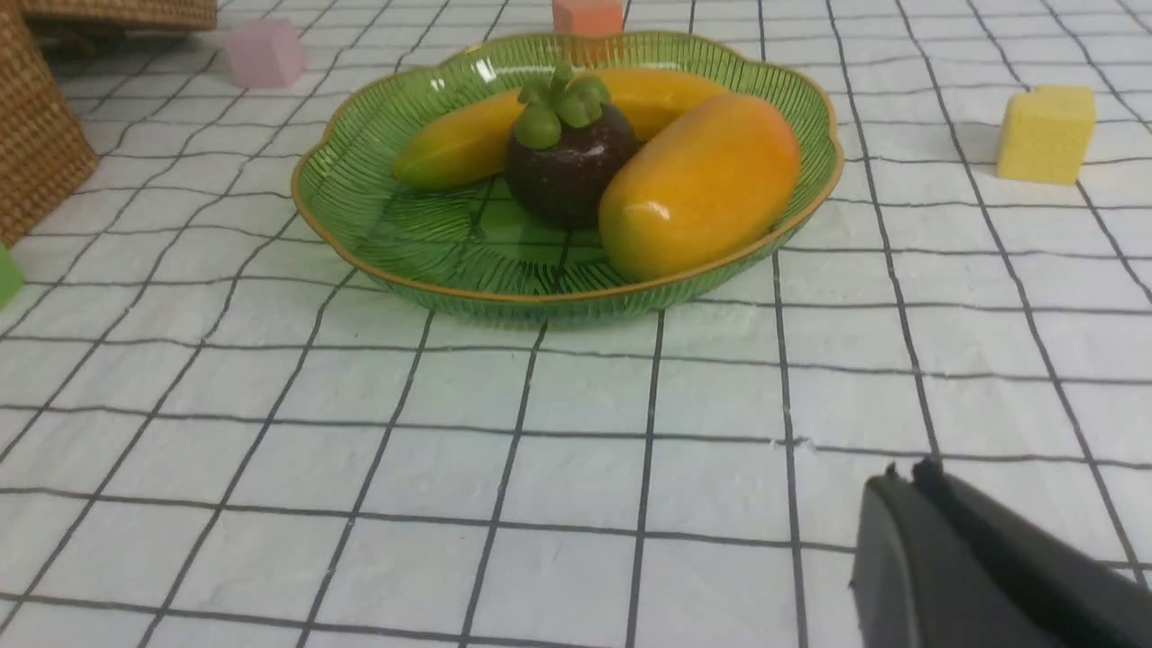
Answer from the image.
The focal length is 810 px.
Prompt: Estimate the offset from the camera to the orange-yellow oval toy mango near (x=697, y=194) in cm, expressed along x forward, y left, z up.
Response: (31.3, -4.0, 5.5)

